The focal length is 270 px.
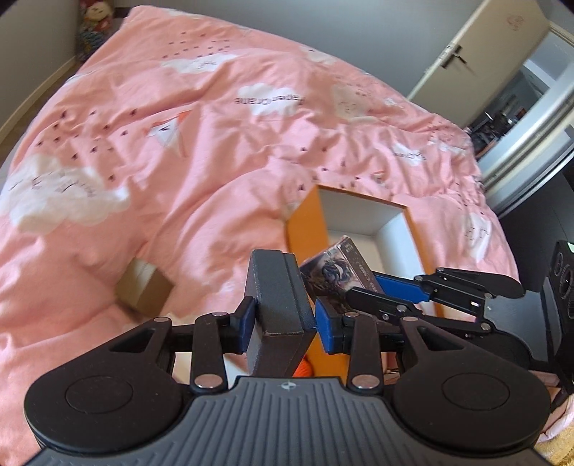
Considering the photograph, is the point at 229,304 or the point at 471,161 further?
the point at 471,161

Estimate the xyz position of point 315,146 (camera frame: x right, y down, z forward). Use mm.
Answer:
(64, -218, 598)

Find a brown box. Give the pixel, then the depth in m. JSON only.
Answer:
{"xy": [143, 290], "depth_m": 0.285}

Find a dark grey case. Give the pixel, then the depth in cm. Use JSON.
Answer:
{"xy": [276, 290], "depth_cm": 14.9}

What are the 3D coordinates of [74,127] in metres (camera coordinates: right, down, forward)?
(-0.402, -0.213, 0.352)

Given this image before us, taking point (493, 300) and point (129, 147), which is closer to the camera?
point (493, 300)

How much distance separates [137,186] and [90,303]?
20.2cm

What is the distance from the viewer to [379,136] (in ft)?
2.646

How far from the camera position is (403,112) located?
101.2 centimetres

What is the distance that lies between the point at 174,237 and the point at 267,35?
94.7 cm

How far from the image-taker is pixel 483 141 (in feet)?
10.953

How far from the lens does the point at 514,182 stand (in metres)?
1.519

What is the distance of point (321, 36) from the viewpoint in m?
1.468

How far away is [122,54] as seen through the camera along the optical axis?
52.9 centimetres

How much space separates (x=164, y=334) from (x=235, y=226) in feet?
1.081

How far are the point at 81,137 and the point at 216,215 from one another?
1.027 ft

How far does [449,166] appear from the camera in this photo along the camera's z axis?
88.7 cm

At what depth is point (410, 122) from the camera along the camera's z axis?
1010 mm

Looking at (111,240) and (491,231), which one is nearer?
(111,240)
